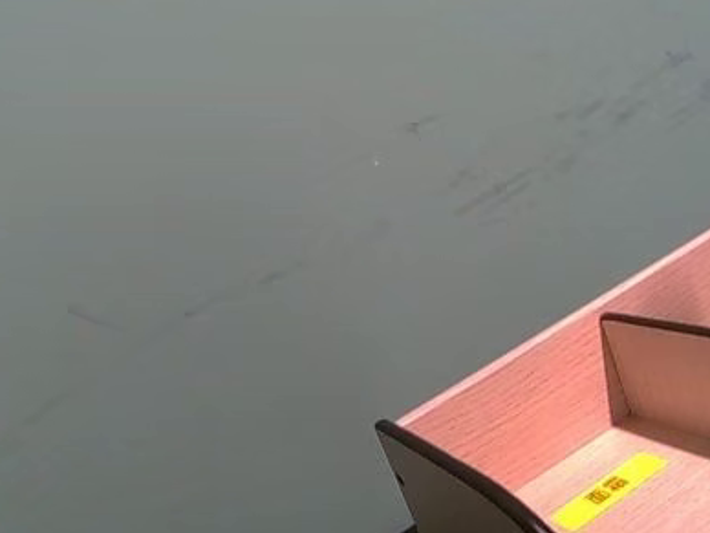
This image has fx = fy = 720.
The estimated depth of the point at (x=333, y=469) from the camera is 43.6 cm.
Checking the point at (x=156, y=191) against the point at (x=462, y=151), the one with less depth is the point at (x=156, y=191).
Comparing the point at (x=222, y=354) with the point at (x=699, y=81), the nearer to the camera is the point at (x=222, y=354).
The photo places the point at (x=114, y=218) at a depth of 35.9 cm.
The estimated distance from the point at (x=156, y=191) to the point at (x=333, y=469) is 19.8 cm.
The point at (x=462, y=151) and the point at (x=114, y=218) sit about 20.0 cm from each other.
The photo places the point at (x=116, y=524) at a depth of 39.2 cm.
